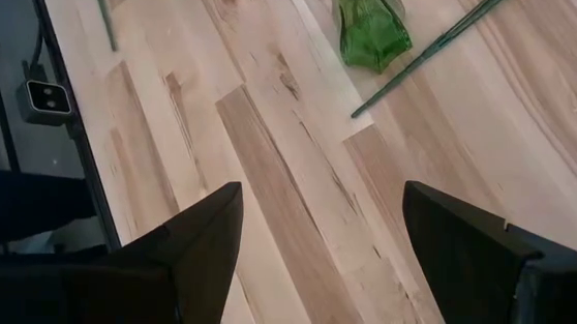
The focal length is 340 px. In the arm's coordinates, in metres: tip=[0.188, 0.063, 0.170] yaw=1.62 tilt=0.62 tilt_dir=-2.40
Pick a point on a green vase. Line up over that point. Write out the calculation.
Green vase: at (368, 9)
Where the gripper would land: (399, 180)
Gap right in the picture ≈ -0.009 m
Gap up in the picture ≈ 0.118 m
Picture right, in the arm's axes = (cos(yaw), sin(yaw)) = (cos(1.62), sin(1.62)) = (-0.049, 0.999)
Picture up, in the arm's axes = (-sin(yaw), cos(yaw)) = (-0.999, -0.049)
Move = gap right · picture right + gap up · picture up = -0.009 · (-0.049, 0.999) + 0.118 · (-0.999, -0.049) = (-0.117, -0.015) m
New position = tip + move = (0.188, 0.063) + (-0.117, -0.015) = (0.071, 0.048) m
Distance to move = √((-0.117)² + (-0.015)²) = 0.118 m
Lined up before the move (within 0.02 m)? 0.118 ≥ 0.02, so no
